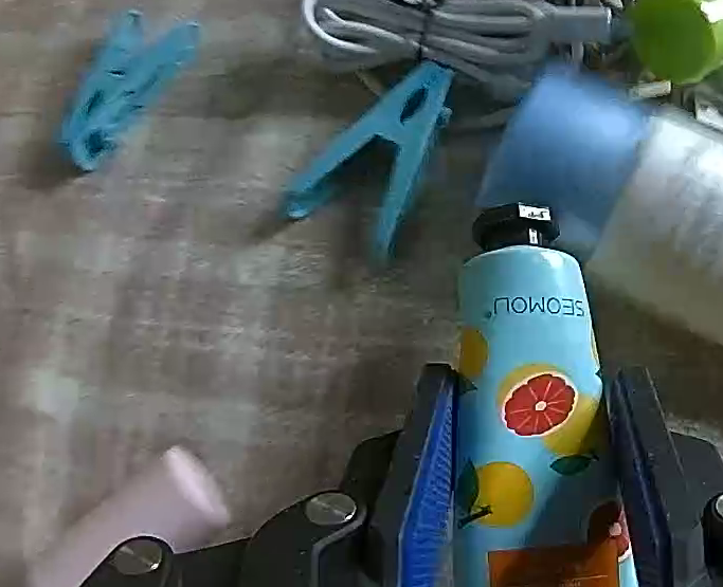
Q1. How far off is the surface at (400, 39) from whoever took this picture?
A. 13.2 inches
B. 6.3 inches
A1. B.

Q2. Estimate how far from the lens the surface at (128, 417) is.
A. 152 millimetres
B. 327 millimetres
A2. A.

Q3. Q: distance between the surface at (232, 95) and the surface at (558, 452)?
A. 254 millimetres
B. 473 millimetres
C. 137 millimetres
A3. C.

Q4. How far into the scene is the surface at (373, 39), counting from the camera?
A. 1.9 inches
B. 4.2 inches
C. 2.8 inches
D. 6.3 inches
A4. D.

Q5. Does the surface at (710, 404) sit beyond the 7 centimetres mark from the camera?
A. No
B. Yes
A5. B.

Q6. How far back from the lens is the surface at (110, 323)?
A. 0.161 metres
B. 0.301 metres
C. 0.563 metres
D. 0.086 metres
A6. A.

